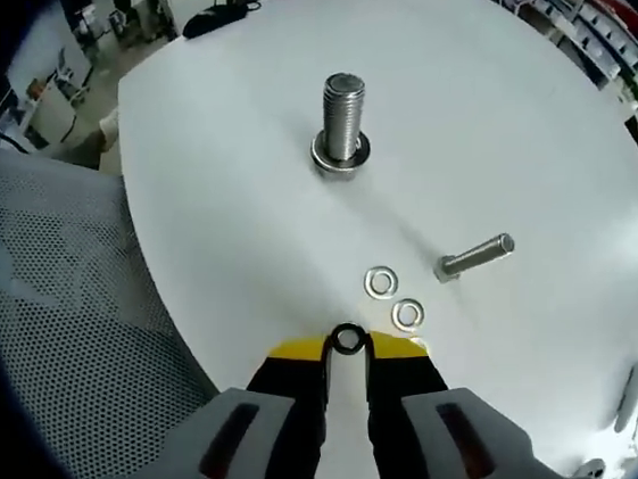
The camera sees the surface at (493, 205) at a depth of 144 millimeters.
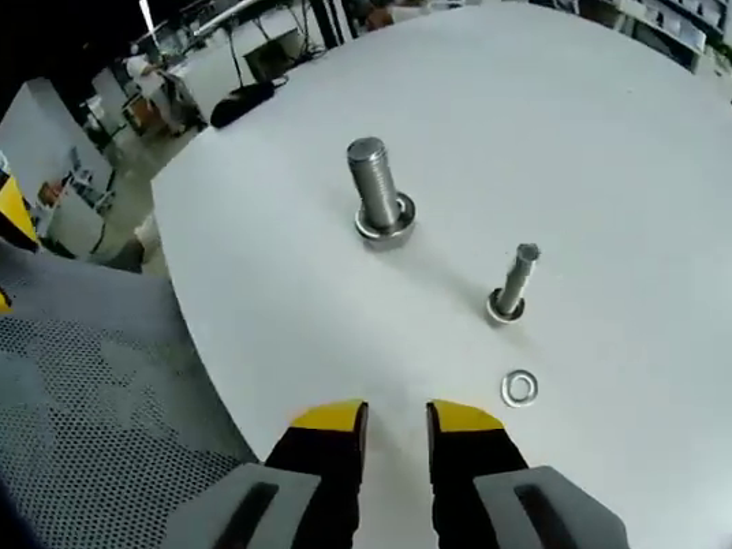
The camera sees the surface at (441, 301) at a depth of 152 millimeters.
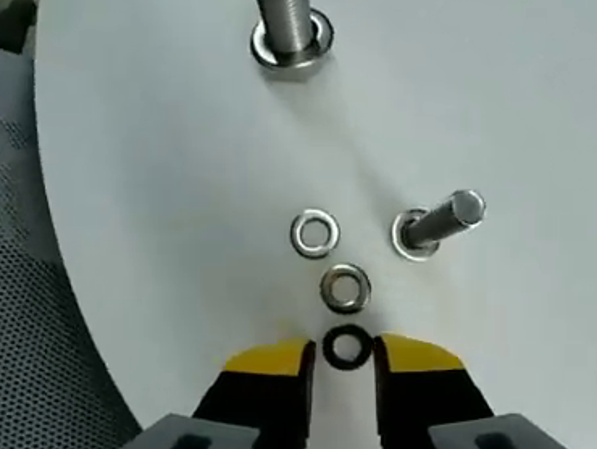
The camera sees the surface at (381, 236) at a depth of 134 millimeters.
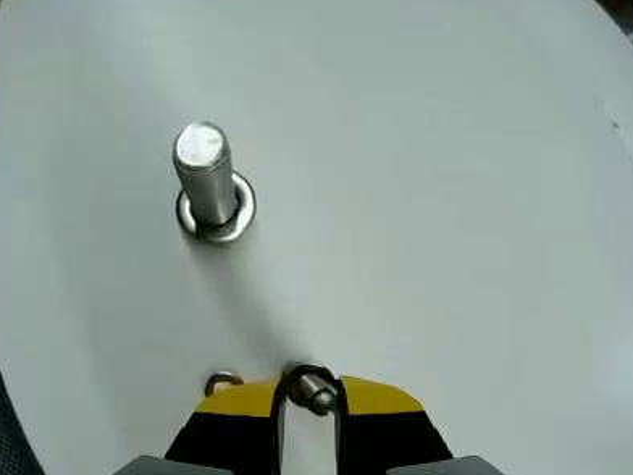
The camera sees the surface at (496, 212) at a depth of 198 millimeters.
